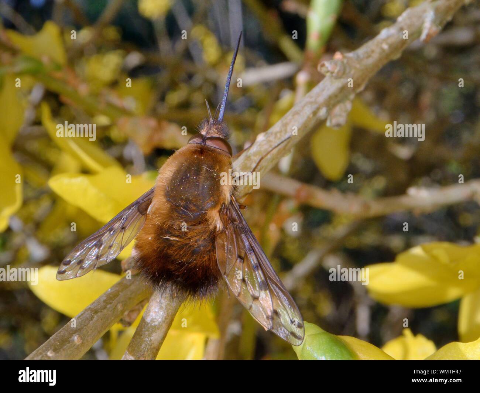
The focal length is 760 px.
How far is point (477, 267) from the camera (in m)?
0.052
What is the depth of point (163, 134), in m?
0.063
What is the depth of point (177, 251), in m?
0.044
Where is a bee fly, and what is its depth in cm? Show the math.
Pixel: (201, 239)
Opposite edges: (148, 191), (304, 333)
Apparent span = sqrt((304 - 148)**2 + (333 - 191)**2) = 211 px
Physical span ~ 1.2 cm
Depth = focal length * physical span / apparent span = 760 * 1.2 / 211 = 4.3 cm
